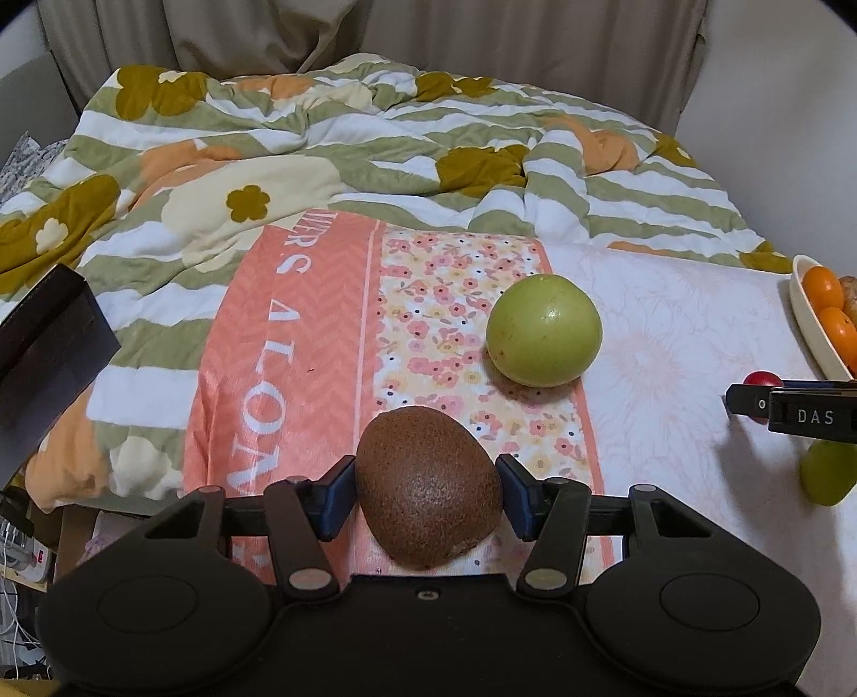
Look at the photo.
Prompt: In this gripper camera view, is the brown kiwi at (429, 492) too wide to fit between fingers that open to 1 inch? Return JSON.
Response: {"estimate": true}

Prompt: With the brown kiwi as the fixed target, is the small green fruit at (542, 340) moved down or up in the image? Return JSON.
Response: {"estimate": "down"}

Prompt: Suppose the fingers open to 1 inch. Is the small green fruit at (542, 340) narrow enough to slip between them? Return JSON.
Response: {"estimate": false}

